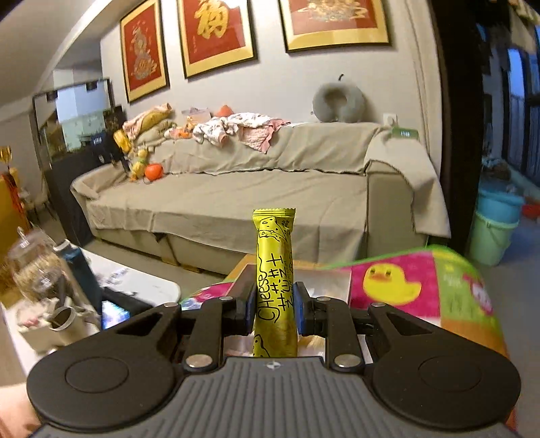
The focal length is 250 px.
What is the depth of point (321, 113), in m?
1.426
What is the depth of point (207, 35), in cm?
149.8
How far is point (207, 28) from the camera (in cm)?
146.3
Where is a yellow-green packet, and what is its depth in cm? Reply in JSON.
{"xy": [276, 335], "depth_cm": 11.4}
